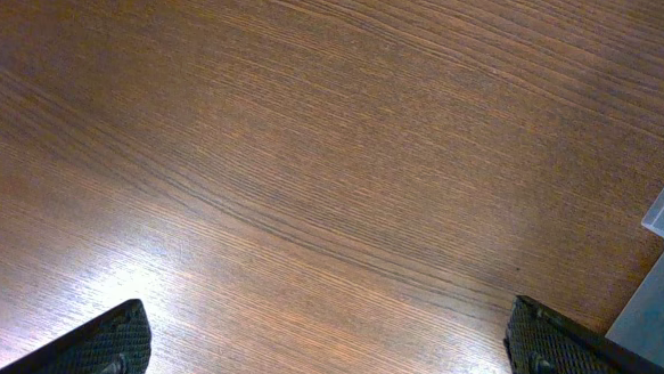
Input: Which has more distance from the camera: pixel (x=513, y=123) or pixel (x=360, y=363)?
Output: That would be pixel (x=360, y=363).
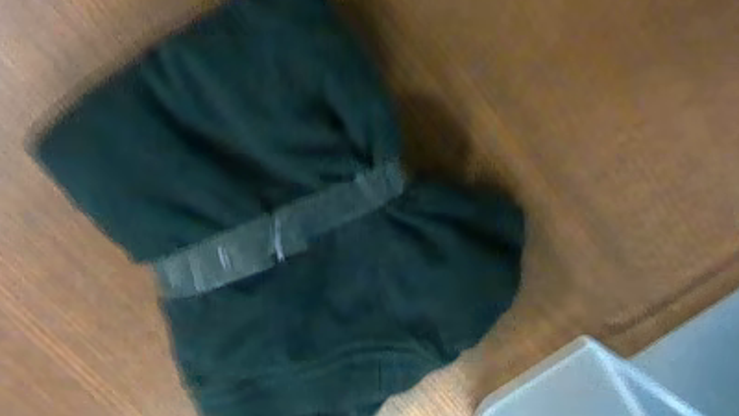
Input: Which has more distance from the camera: pixel (x=564, y=344) or pixel (x=473, y=337)?
Output: That would be pixel (x=564, y=344).
